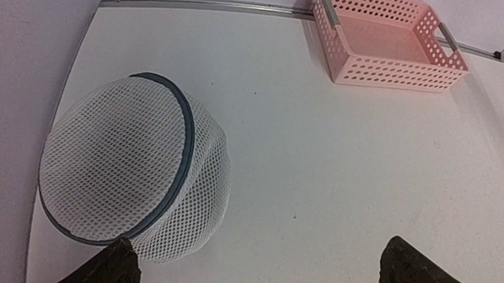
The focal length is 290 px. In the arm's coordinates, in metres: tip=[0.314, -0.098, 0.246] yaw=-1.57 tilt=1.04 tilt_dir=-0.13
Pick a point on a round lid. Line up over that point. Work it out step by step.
Round lid: at (116, 155)
Spot straight below the gripper: (218, 271)
Offset right in the picture ≈ -0.099 m
Offset up in the picture ≈ 0.083 m
Picture right, in the arm's axes = (cos(yaw), sin(yaw)) = (cos(-1.57), sin(-1.57)) = (0.001, -1.000)
Picture up, in the arm's axes = (-sin(yaw), cos(yaw)) = (1.000, 0.001)
Move = offset right × picture right + offset up × picture up = -0.099 × (0.001, -1.000) + 0.083 × (1.000, 0.001) = (0.083, 0.099) m
Target = tip + move = (0.314, -0.098) + (0.083, 0.099) = (0.397, 0.001) m
Length of the move = √(0.083² + 0.099²) = 0.129 m
Already lined up (within 0.02 m)? 0.129 ≥ 0.02, so no
